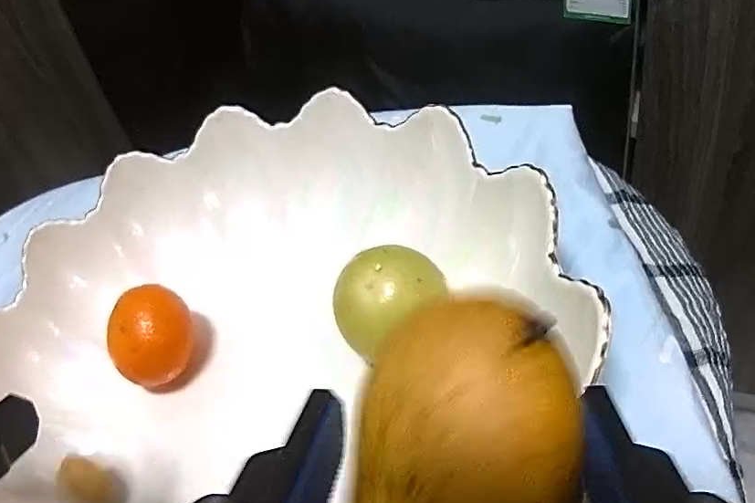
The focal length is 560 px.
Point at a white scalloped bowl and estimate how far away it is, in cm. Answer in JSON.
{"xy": [253, 223], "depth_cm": 27.7}
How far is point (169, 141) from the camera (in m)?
0.603
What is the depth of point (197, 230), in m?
0.274
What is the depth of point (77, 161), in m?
0.589
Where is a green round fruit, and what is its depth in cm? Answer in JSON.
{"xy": [384, 280], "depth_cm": 20.8}
